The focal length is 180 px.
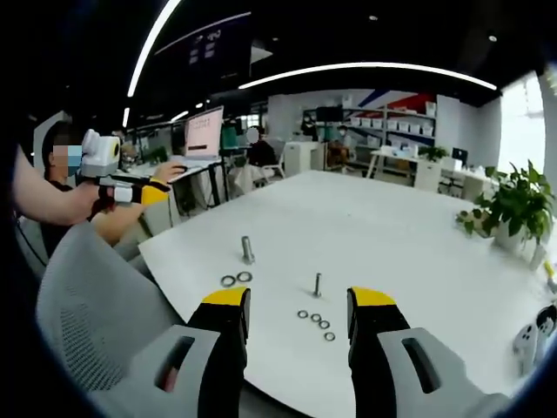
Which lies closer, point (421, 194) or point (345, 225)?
point (345, 225)

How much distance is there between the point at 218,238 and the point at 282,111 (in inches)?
266.68

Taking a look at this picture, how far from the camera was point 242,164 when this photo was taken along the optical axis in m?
2.966

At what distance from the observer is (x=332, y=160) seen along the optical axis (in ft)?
14.443

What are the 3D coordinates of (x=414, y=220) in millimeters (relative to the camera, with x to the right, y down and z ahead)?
(464, 45, 584)

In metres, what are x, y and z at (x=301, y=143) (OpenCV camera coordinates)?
(0.216, -1.444, 3.885)

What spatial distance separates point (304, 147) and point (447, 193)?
3.365 meters

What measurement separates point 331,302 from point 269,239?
26.7 centimetres

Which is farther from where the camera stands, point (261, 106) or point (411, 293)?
point (261, 106)

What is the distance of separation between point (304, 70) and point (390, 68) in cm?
245.5

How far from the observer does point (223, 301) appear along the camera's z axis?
84mm

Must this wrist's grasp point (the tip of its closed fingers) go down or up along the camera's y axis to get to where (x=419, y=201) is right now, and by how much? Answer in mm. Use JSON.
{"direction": "up", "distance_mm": 91}

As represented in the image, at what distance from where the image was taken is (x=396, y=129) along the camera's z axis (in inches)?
166.44

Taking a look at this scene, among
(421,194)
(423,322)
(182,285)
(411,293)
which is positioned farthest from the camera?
(421,194)

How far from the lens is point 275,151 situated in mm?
2768

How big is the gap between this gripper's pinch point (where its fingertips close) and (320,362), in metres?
0.188

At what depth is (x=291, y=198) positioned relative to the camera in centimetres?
82.0

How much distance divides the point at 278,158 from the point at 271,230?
235.3cm

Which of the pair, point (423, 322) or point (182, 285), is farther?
point (182, 285)

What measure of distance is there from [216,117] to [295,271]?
2.437ft

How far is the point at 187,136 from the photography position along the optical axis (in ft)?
2.924

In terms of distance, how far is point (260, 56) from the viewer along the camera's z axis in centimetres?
338.8

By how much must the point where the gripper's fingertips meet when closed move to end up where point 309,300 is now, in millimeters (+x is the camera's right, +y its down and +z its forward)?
(22, 118, 191)

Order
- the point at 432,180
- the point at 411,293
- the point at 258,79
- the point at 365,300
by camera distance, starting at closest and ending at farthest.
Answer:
the point at 365,300
the point at 411,293
the point at 432,180
the point at 258,79

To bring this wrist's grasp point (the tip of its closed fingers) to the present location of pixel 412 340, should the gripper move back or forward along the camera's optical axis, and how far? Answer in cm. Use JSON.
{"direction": "back", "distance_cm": 8.4}

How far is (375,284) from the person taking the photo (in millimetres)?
339

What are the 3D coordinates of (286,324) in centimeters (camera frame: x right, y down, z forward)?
(-0.9, 19.6, 26.9)
